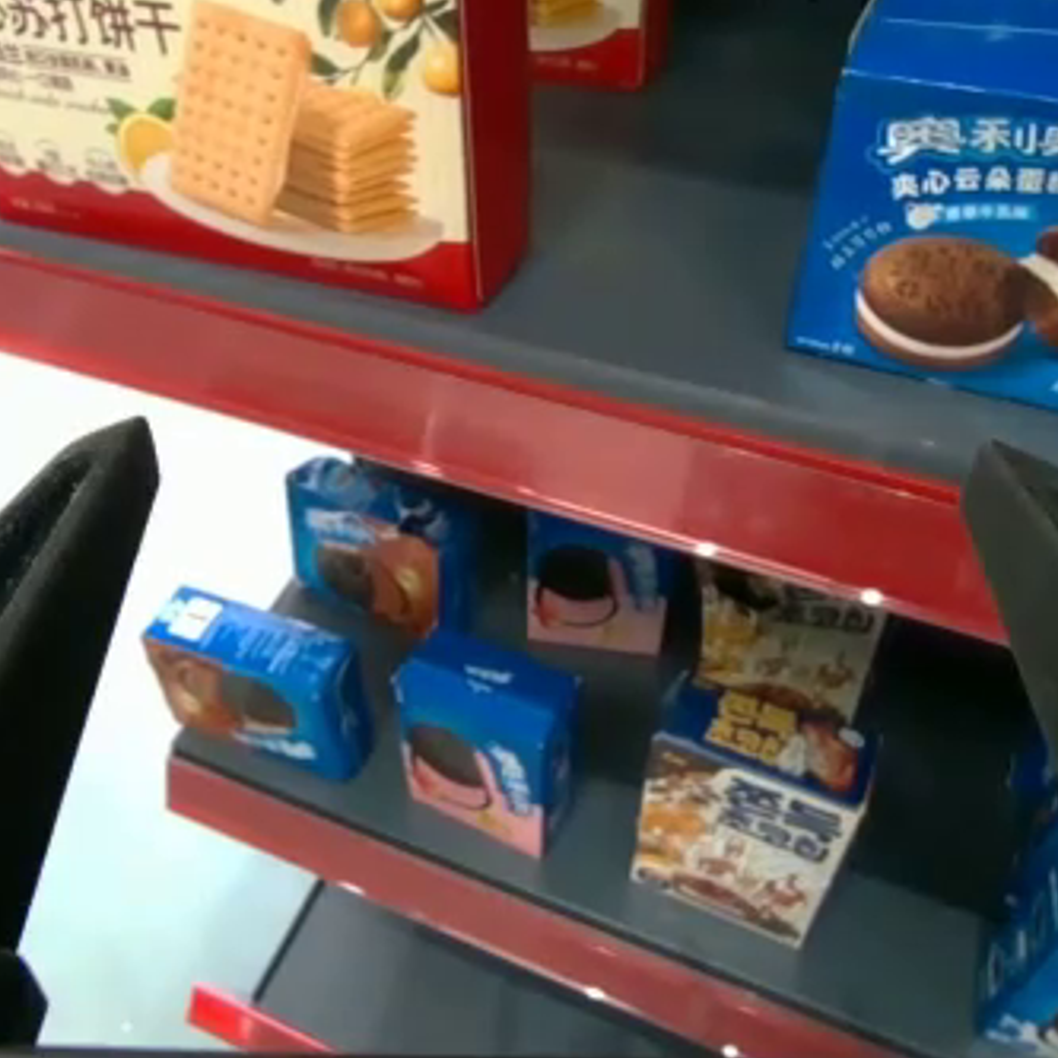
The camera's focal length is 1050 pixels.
What size is the blue box at (262, 681) along its longest edge? In inches, please. Don't use digits.
Answer: six inches
